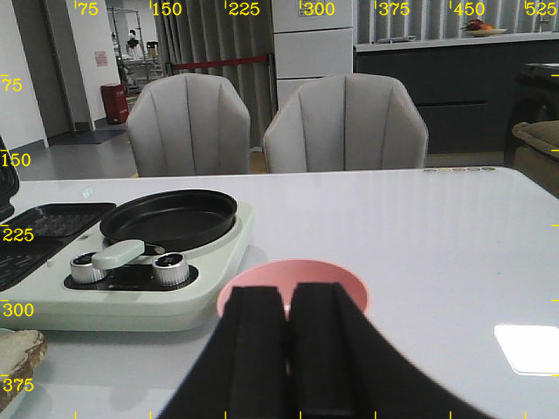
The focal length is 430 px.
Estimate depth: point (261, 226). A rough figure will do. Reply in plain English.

Point (261, 226) has a depth from the camera of 666 mm.

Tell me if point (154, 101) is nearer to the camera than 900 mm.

No.

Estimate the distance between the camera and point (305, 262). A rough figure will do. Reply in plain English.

The distance between the camera and point (305, 262) comes out to 430 mm.

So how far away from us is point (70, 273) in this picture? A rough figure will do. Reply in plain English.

The picture puts point (70, 273) at a depth of 442 mm.

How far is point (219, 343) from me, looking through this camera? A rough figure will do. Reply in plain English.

Relative to the camera, point (219, 343) sits at a depth of 88 mm.

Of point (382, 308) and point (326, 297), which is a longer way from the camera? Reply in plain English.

When point (382, 308) and point (326, 297) are compared by camera distance, the farther is point (382, 308).

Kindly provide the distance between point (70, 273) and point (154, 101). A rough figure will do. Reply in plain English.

The actual distance between point (70, 273) and point (154, 101) is close to 1426 mm.

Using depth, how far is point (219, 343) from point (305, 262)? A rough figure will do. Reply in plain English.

The distance from point (219, 343) to point (305, 262) is 346 mm.

